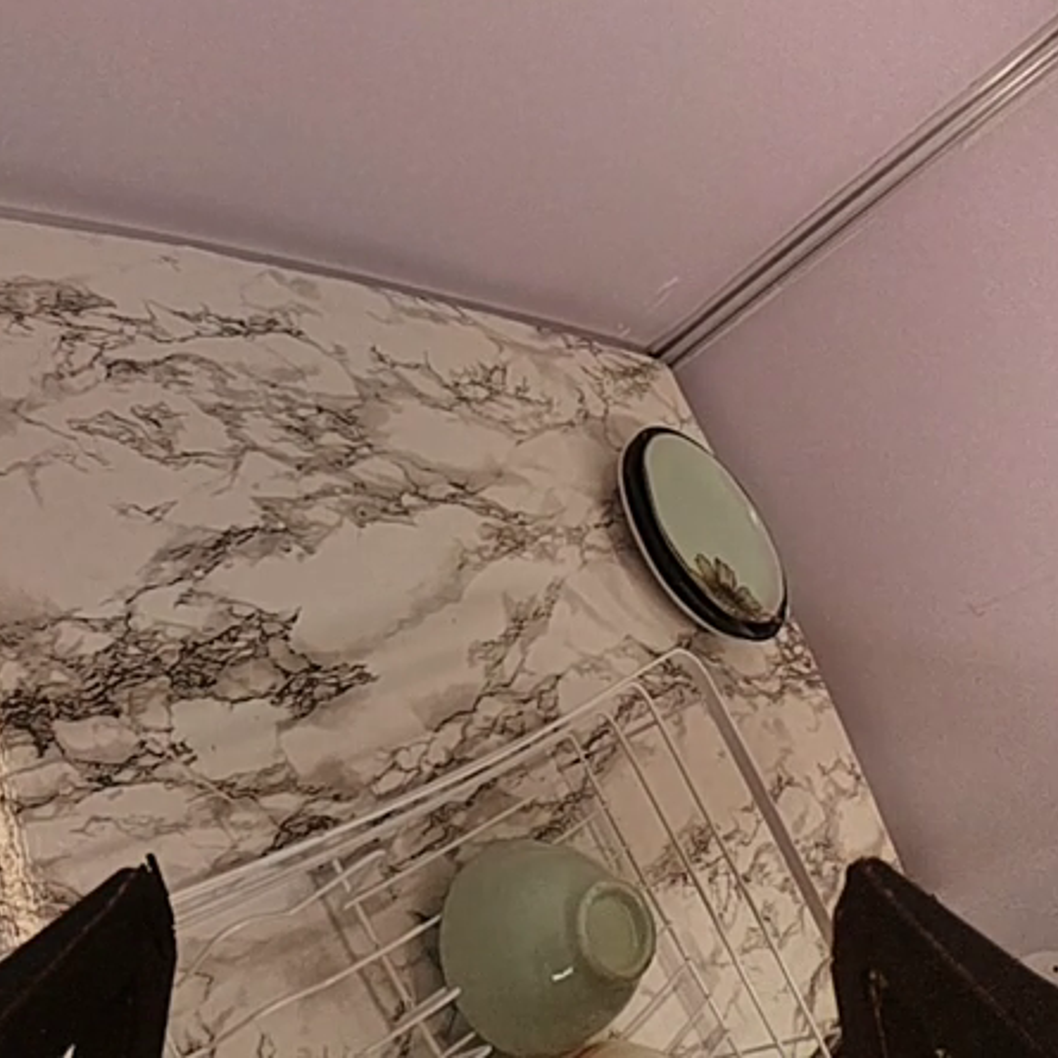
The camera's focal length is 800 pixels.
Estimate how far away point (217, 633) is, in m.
0.39
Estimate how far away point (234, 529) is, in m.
0.43
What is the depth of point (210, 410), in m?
0.46
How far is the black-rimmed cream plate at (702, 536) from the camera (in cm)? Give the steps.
Physical size ≈ 21.1 cm
Edges: (642, 431), (760, 637)
Apparent size = √((760 − 642)² + (637 − 431)²) = 237 px
Distance from the camera = focal length × physical size / apparent size = 800 × 21.1 / 237 = 71.2 cm
